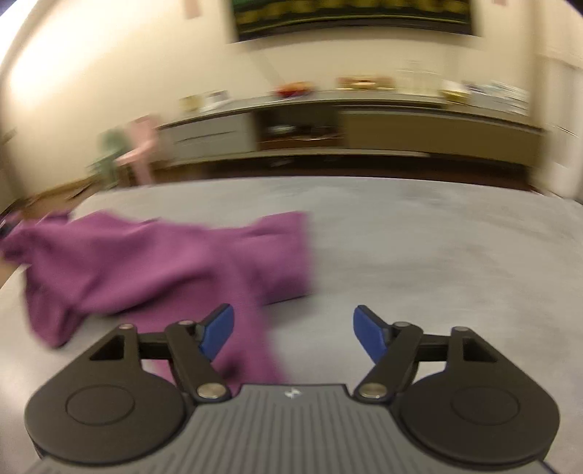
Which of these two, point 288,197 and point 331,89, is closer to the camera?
point 288,197

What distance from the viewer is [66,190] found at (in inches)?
103.62

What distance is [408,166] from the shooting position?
4.527 feet

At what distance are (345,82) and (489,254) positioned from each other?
1510 millimetres

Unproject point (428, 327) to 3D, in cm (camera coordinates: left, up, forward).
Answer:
(-12.1, -7.0, 20.9)

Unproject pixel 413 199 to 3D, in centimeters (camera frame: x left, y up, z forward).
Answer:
(-17.8, 7.0, 36.4)

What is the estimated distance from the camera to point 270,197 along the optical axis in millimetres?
422

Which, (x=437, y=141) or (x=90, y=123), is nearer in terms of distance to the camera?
(x=437, y=141)

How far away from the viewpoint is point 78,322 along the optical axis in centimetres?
24.3

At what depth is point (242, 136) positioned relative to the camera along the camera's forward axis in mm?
1446

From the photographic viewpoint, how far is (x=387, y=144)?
4.076ft

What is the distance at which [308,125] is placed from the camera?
1.524m

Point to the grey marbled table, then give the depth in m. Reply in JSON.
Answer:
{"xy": [418, 237], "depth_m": 0.302}

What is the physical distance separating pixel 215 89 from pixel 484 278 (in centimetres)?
194.3

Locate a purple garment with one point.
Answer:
(153,263)

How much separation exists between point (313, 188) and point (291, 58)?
4.723 feet

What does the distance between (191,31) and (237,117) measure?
2.827ft

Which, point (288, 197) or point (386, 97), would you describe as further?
point (386, 97)

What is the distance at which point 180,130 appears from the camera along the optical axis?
151.7 cm
